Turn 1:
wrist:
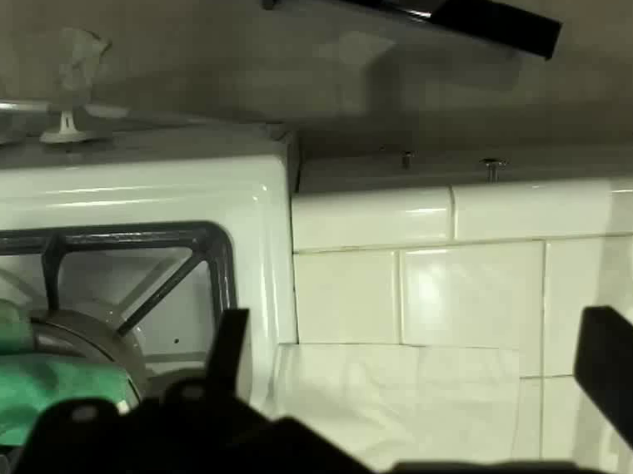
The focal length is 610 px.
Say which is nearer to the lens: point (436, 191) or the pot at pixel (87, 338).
The pot at pixel (87, 338), by the look of it.

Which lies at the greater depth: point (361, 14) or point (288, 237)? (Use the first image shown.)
Point (361, 14) is the farther one.

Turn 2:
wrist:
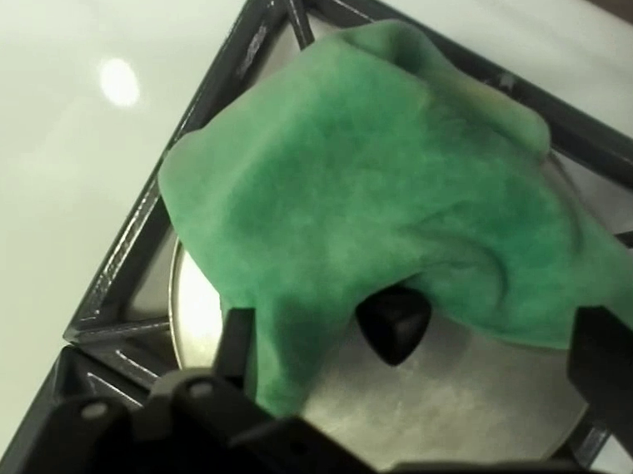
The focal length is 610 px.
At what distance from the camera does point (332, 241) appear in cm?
17.9 centimetres from the camera.

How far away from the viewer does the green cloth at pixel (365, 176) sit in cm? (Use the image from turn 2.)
That's 18.1 centimetres.

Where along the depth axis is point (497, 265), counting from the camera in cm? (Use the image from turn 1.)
Around 47.3 centimetres.

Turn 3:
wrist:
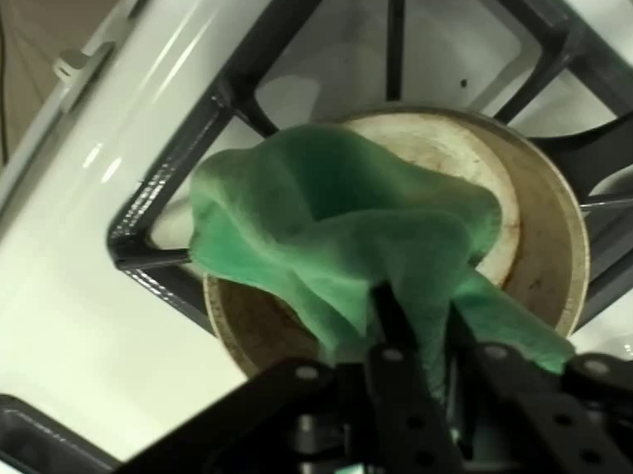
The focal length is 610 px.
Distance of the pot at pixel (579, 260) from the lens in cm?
26.1 centimetres, roughly.

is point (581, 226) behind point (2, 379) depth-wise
no

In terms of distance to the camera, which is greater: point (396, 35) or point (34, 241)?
Point (34, 241), by depth.

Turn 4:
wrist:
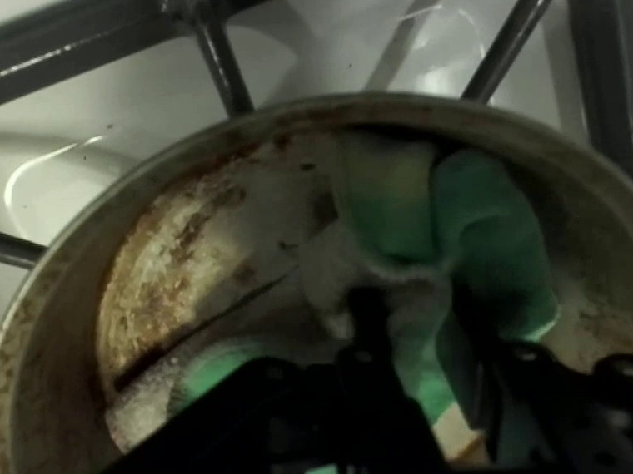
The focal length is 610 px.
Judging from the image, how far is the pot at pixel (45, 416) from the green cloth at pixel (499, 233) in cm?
The distance is about 11.3 centimetres.

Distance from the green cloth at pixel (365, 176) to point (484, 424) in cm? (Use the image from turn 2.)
11.3 centimetres or so.

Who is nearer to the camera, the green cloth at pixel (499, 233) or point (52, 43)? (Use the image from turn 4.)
the green cloth at pixel (499, 233)

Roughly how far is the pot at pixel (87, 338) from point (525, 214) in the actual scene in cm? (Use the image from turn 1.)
32.6 centimetres or so.

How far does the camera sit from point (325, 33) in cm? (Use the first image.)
137.6 centimetres from the camera.

